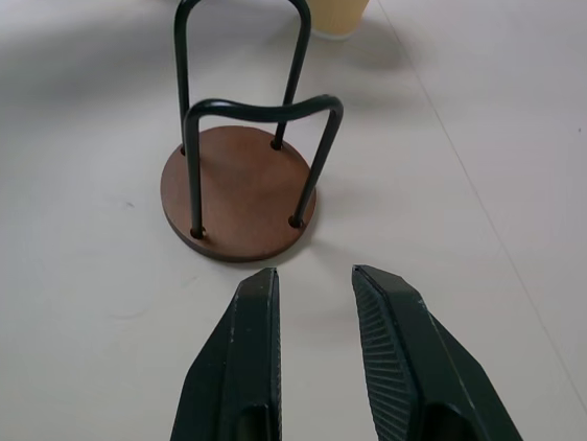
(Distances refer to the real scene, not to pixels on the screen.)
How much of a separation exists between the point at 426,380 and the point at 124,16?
366mm

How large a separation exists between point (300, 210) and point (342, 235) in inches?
1.64

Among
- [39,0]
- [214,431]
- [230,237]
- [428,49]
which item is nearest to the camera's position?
[214,431]

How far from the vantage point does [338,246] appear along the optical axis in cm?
27.2

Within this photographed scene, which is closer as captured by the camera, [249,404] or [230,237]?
[249,404]

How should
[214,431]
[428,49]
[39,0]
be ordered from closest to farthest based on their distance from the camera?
1. [214,431]
2. [39,0]
3. [428,49]

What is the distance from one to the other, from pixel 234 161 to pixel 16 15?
0.697ft

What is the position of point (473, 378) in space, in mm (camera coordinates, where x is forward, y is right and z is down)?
(65, 28, 25)

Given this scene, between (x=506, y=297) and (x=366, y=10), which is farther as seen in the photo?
(x=366, y=10)

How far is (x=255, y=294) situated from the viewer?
0.262ft

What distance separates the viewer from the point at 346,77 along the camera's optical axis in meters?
0.354

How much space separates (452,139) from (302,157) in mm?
138

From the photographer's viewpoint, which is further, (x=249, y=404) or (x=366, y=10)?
(x=366, y=10)

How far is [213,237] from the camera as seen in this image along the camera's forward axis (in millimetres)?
248

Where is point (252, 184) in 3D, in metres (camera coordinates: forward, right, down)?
(0.273, -0.028, -0.024)

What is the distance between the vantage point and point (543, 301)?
29.4cm

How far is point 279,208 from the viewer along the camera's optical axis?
0.879 ft

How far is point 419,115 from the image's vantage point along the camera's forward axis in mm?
352

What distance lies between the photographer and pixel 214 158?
27.6cm

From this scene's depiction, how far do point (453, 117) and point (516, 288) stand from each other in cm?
15.3

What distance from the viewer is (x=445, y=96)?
14.64 inches

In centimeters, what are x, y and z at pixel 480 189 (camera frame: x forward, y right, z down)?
(32.8, 14.6, -2.4)

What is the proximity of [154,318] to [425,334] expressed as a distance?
19.0 cm
